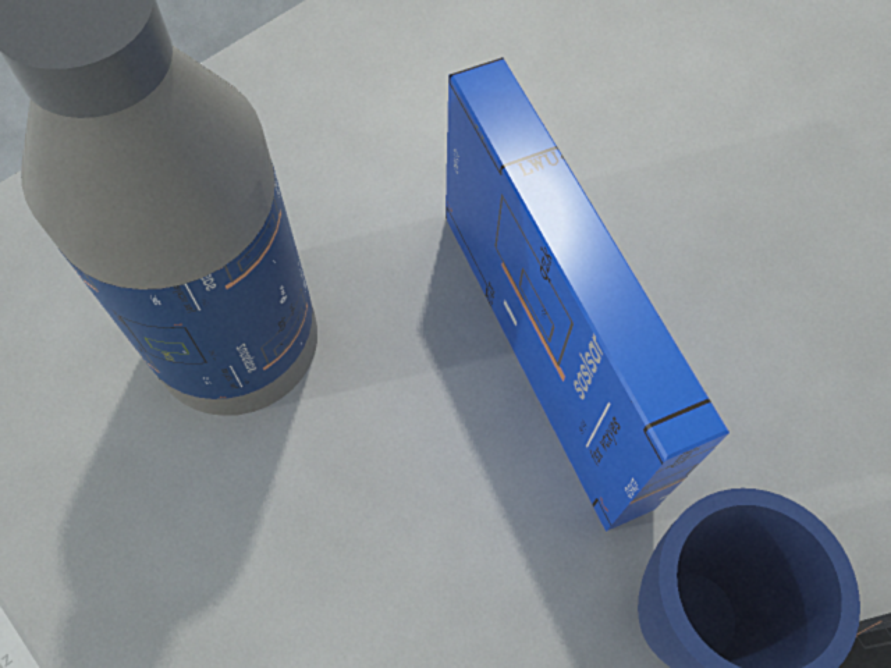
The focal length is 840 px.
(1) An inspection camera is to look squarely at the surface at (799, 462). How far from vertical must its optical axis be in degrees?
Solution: ~0°
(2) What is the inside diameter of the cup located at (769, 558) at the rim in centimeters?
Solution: ~3.7 cm
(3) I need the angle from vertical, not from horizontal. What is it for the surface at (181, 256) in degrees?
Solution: ~0°
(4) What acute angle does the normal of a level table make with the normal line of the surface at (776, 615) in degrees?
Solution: ~81°
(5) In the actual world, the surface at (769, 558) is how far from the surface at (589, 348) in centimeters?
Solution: ~7.4 cm
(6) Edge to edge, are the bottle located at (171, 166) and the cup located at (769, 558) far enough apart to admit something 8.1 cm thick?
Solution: Yes
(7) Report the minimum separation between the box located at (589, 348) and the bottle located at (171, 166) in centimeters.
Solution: ~5.6 cm
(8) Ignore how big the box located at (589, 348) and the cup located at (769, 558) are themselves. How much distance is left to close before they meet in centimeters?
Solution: ~0.9 cm
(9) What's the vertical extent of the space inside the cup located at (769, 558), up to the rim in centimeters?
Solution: ~5.4 cm
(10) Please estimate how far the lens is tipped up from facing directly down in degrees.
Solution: ~26°
